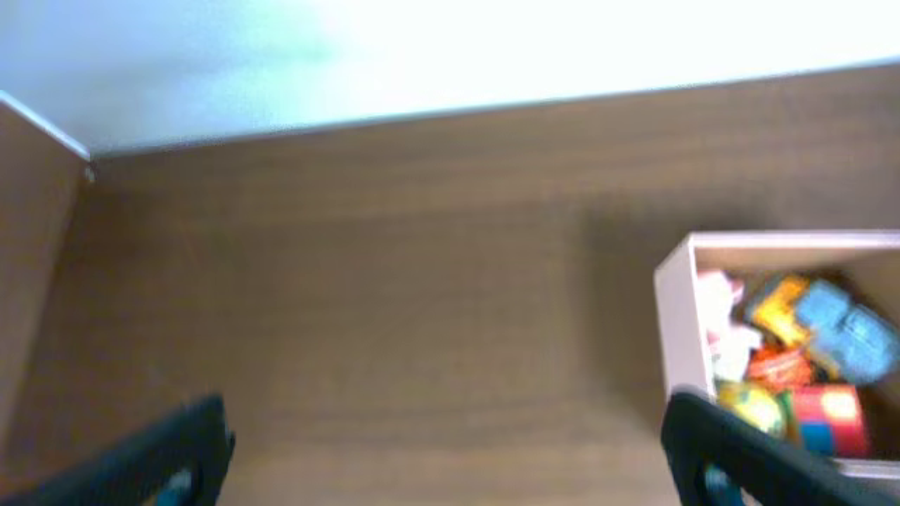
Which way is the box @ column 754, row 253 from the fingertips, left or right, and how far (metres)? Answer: Looks like 0.29 metres right.
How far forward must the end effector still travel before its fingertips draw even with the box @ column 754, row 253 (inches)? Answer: Close to 12 inches.
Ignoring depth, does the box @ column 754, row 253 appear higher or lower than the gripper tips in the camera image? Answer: The box @ column 754, row 253 is higher in the camera image.
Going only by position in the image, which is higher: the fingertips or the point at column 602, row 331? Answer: The point at column 602, row 331 is higher in the image.
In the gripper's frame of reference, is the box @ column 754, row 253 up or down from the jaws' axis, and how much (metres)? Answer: The gripper should go 0.12 metres down.
